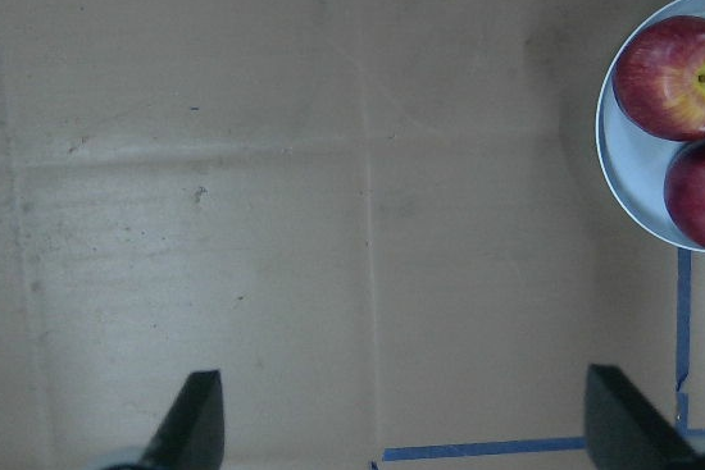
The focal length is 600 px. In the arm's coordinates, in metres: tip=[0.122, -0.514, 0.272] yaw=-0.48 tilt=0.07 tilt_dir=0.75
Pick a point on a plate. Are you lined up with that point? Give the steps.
Plate: pixel (633, 158)
Spot straight below the gripper: (368, 234)
Gap right in the image ≈ 0.189 m
Gap up in the image ≈ 0.050 m
Image right, in the arm's axes = (cos(yaw), sin(yaw)) = (cos(-0.48), sin(-0.48)) = (0.887, -0.462)
Image up, in the arm's axes = (-sin(yaw), cos(yaw)) = (0.462, 0.887)
Move = gap right × image right + gap up × image up = 0.189 × (0.887, -0.462) + 0.050 × (0.462, 0.887) = (0.191, -0.043) m
Target = tip + move = (0.122, -0.514) + (0.191, -0.043) = (0.313, -0.557) m
Length of the move = √(0.191² + (-0.043)²) = 0.196 m
Lined up (within 0.02 m)? 0.196 ≥ 0.02, so no
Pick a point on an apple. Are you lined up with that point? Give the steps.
Apple: pixel (685, 71)
Spot straight below the gripper: (368, 234)
Gap right in the image ≈ 0.188 m
Gap up in the image ≈ 0.104 m
Image right, in the arm's axes = (cos(yaw), sin(yaw)) = (cos(-0.48), sin(-0.48)) = (0.887, -0.462)
Image up, in the arm's axes = (-sin(yaw), cos(yaw)) = (0.462, 0.887)
Move = gap right × image right + gap up × image up = 0.188 × (0.887, -0.462) + 0.104 × (0.462, 0.887) = (0.215, 0.005) m
Target = tip + move = (0.122, -0.514) + (0.215, 0.005) = (0.337, -0.509) m
Length of the move = √(0.215² + 0.005²) = 0.215 m
Lined up (within 0.02 m)? 0.215 ≥ 0.02, so no
